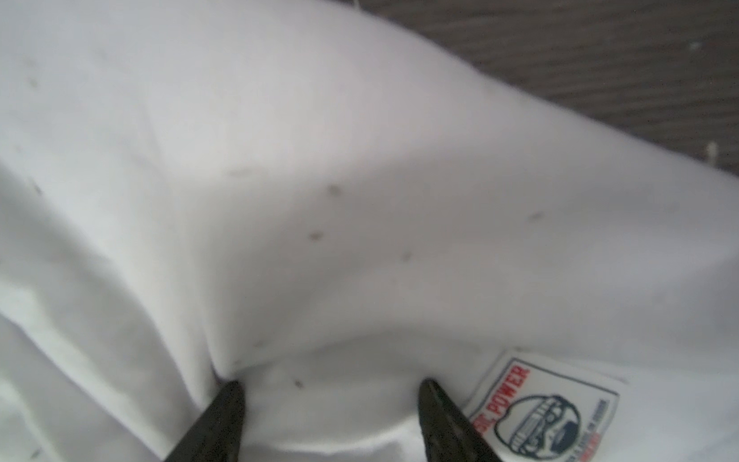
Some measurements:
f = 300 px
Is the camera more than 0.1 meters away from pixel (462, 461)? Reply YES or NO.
NO.
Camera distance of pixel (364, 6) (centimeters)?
Close to 6.2 centimeters.
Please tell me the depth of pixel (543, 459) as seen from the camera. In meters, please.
About 0.102 meters from the camera.
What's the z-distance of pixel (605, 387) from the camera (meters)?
I'd say 0.101 meters.
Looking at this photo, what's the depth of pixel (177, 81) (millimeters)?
Roughly 57 millimeters.
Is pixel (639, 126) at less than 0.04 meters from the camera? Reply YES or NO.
NO.
